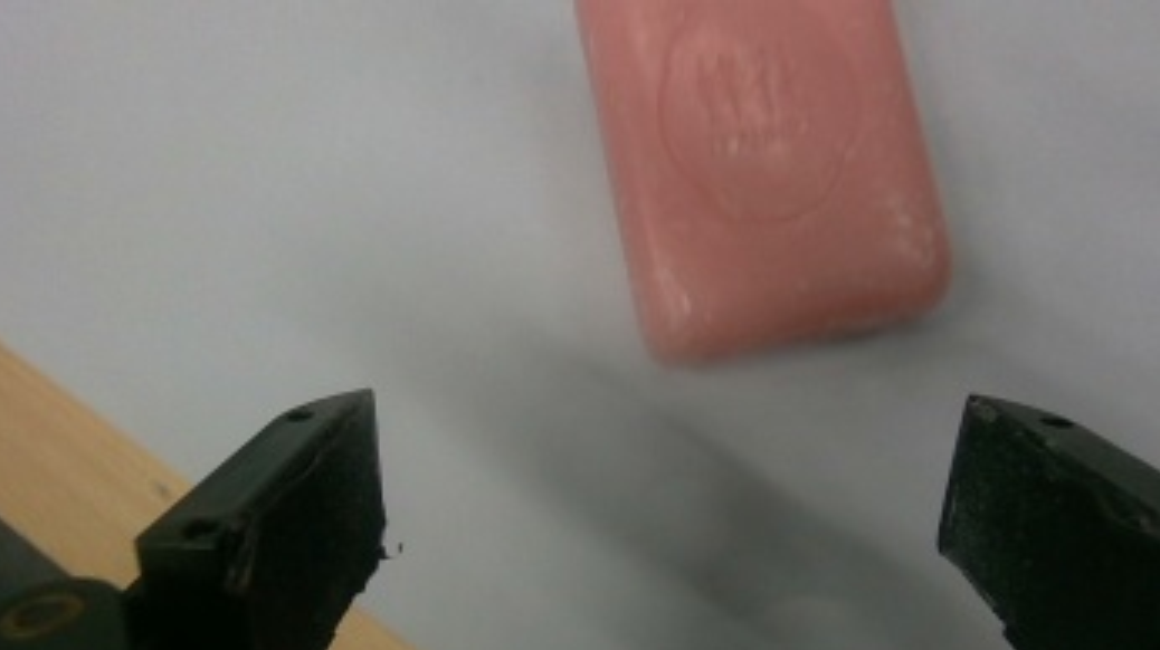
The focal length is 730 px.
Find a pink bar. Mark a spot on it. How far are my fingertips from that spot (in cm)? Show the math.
Where the fingertips would meet: at (646, 444), depth ≈ 11.2 cm
Pink bar: at (766, 165), depth ≈ 12.2 cm
Forward = object depth - fingertip depth = 12.2 - 11.2 = 1.0 cm
Right of the fingertips ≈ 2.1 cm
Down from the fingertips ≈ -4.6 cm
Straight-line distance = √(forward² + right² + down²) = √(1.0² + 2.1² + (-4.6)²) = 5.2 cm
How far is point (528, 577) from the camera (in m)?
0.15
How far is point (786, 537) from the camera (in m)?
0.15
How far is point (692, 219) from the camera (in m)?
0.12
